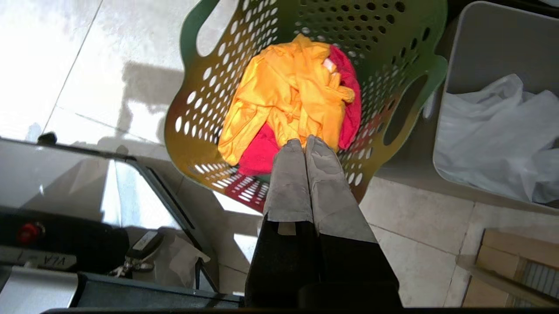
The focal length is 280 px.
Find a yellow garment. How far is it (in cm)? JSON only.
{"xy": [284, 96], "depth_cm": 52.4}
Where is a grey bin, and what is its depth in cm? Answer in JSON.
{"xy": [493, 47], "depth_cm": 44.1}
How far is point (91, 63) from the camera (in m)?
0.675
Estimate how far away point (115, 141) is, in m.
0.667
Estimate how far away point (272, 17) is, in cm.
50.4
